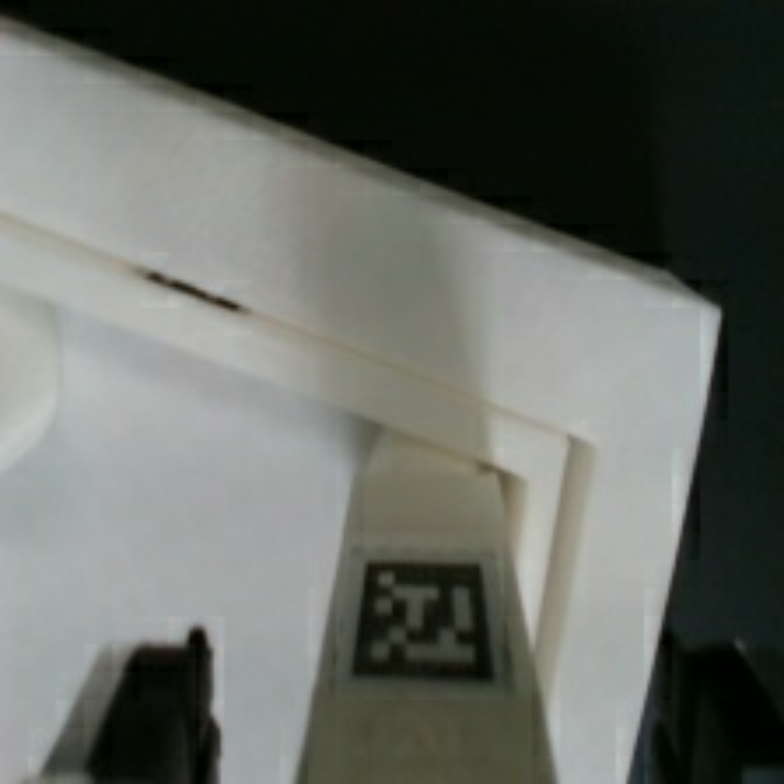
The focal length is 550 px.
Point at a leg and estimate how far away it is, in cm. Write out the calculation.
Position in the image: (428, 579)
Opposite edges: (333, 610), (519, 617)
Apparent size = √((519 - 333)² + (617 - 610)²) = 186 px
Actual size ≈ 2.8 cm
Depth = focal length × actual size / apparent size = 550 × 2.8 / 186 = 8.3 cm
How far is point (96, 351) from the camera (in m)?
0.144
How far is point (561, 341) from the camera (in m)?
0.110
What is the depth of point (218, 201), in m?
0.110
